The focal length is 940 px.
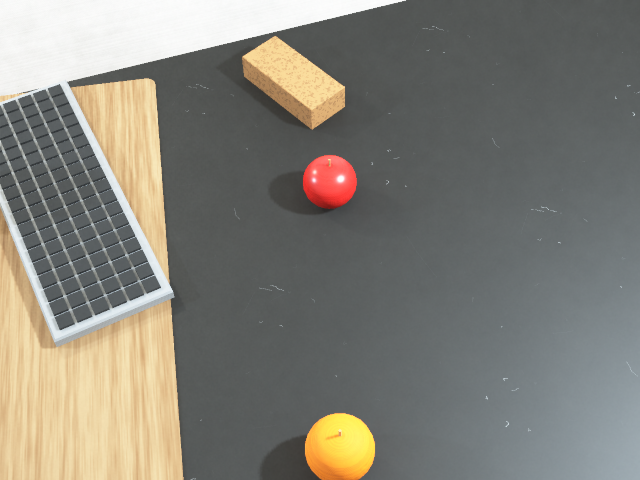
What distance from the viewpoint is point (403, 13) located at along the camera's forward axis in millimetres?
1263

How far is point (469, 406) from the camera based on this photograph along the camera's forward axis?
3.028 ft

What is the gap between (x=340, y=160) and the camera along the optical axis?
104.4 centimetres

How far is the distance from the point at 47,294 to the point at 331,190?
32.1 cm

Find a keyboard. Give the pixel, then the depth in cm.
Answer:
[72,218], 104.4 cm

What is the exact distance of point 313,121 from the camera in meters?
1.132

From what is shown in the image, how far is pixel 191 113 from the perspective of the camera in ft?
3.809

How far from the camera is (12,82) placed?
4.671ft

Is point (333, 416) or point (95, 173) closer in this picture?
point (333, 416)

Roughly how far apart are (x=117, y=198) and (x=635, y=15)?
2.365 feet

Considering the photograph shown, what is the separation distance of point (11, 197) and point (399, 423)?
1.655ft

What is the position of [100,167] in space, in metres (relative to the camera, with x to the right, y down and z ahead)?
(-0.253, -0.084, 1.087)

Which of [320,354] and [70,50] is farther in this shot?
[70,50]

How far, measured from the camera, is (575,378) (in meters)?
0.939

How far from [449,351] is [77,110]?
53.9cm

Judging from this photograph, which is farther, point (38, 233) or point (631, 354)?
point (38, 233)

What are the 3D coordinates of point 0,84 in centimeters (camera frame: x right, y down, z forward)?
(-48.1, -23.4, 141.9)

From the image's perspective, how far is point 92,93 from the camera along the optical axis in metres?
1.182
